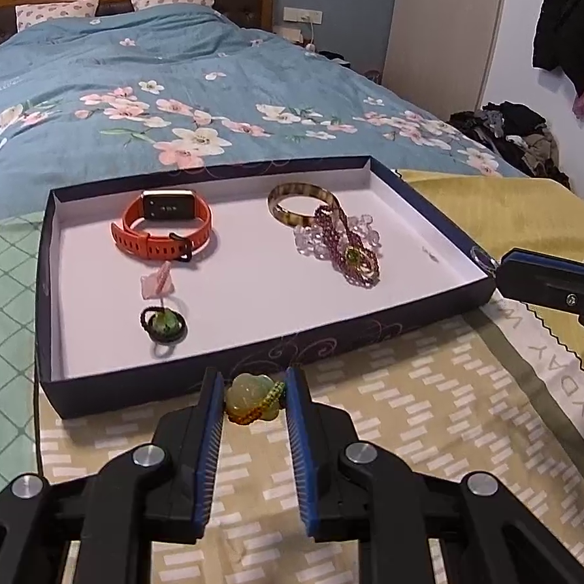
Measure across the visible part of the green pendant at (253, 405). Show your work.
Physical size ≈ 1.6 cm
Edges: (252, 423), (256, 374)
Apparent size = √((256 − 252)² + (423 − 374)²) = 49 px
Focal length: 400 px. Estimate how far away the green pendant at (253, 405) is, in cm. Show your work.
Depth = focal length × physical size / apparent size = 400 × 1.6 / 49 = 13.1 cm
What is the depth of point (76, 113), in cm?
60.2
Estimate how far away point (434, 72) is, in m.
1.955
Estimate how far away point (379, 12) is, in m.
2.131
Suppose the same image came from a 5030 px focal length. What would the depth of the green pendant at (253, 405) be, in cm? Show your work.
Depth = focal length × physical size / apparent size = 5030 × 1.6 / 49 = 164.2 cm
